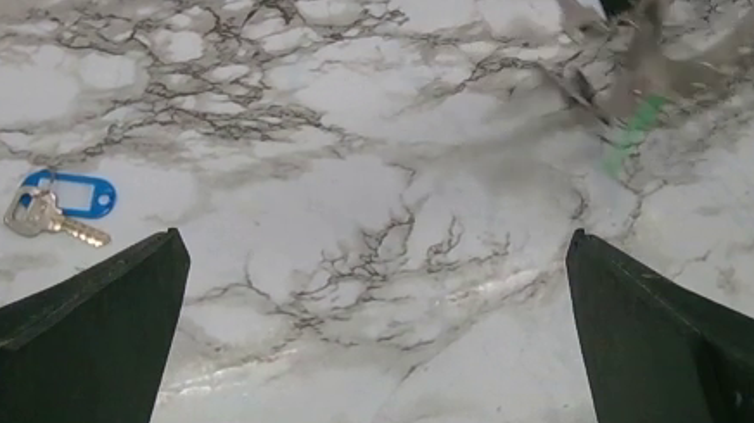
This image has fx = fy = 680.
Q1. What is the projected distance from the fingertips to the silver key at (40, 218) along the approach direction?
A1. about 12.3 cm

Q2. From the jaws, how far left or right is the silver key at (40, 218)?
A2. 18.3 cm left

